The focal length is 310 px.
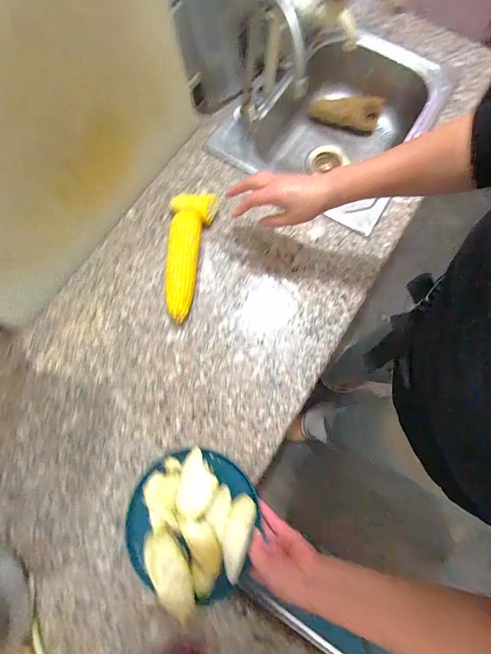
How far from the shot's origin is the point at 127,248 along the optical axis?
59.2cm

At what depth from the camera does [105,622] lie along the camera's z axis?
1.485 ft

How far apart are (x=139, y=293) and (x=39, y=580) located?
1.545ft

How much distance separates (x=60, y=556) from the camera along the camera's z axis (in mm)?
470

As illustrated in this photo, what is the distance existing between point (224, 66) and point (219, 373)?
2.176 ft

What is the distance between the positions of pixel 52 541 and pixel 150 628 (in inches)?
7.72

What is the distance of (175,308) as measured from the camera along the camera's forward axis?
535mm

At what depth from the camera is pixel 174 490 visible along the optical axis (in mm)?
458

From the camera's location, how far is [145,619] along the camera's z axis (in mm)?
458

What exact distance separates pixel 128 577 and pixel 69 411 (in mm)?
272

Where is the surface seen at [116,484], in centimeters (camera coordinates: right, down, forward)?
(-21.0, 25.6, 50.0)

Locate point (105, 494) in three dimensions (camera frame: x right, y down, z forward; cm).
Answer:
(-22.6, 27.0, 49.5)

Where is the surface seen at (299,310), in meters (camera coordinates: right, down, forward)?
(0.101, -0.030, 0.578)

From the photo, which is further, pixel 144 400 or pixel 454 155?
pixel 144 400

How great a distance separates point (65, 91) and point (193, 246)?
12.18 inches

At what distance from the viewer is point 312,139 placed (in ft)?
2.637

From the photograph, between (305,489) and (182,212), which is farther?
(305,489)

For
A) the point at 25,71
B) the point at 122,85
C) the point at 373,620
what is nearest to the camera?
the point at 373,620

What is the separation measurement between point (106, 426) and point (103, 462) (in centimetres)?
5.7

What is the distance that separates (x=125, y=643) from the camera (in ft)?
1.476

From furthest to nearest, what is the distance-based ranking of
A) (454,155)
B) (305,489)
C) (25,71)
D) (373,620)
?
(305,489), (25,71), (454,155), (373,620)

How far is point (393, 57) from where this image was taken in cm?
71.1

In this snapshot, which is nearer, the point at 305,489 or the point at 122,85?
the point at 122,85
